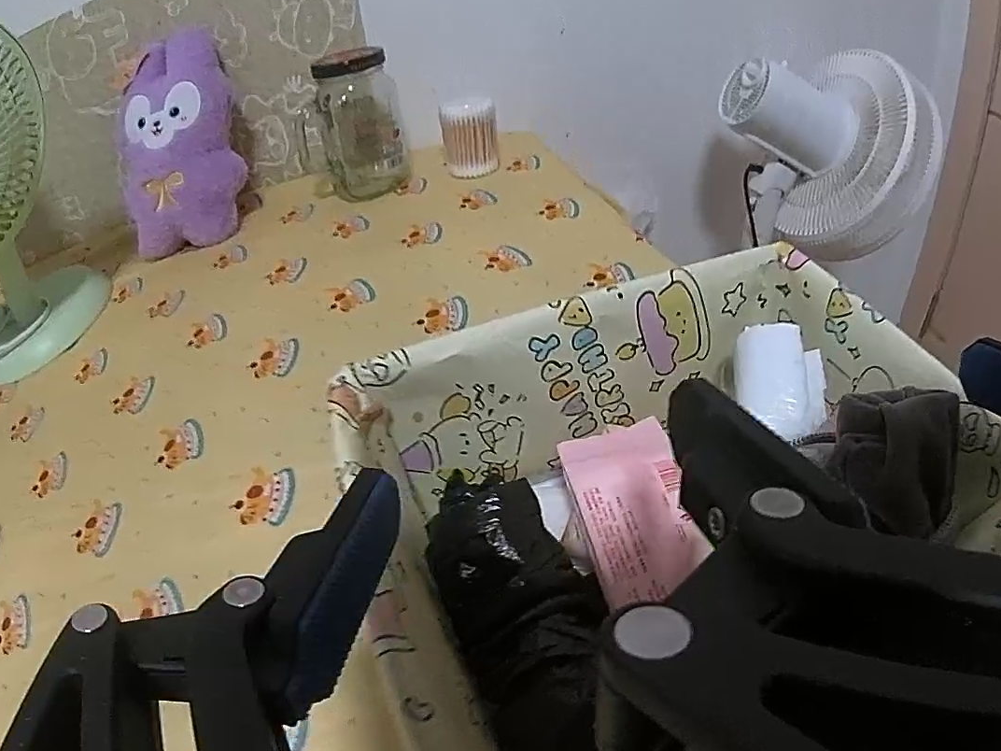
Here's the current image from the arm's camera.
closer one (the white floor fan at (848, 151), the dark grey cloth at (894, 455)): the dark grey cloth
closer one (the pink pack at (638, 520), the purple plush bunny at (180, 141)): the pink pack
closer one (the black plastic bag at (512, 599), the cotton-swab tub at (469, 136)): the black plastic bag
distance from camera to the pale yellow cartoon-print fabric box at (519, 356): 202mm
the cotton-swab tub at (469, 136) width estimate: 56mm
